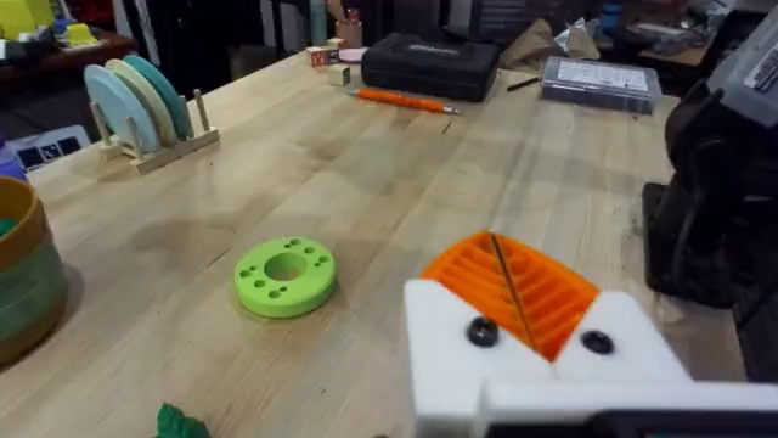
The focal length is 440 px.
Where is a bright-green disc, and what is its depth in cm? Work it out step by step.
Location: (285, 271)
Endpoints: (238, 289), (336, 265)
Size in pixels = √((336 - 238)² + (289 - 265)²) = 101 px
Actual size ≈ 8.5 cm
Distance from the camera = focal length × actual size / size in pixels = 440 × 8.5 / 101 = 37.0 cm
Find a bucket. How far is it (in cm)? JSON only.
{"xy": [33, 284], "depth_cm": 31.9}
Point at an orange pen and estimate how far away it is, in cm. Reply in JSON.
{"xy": [382, 96], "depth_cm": 76.8}
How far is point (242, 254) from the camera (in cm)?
43.4
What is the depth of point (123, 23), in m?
2.79
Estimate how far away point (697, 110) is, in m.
0.36
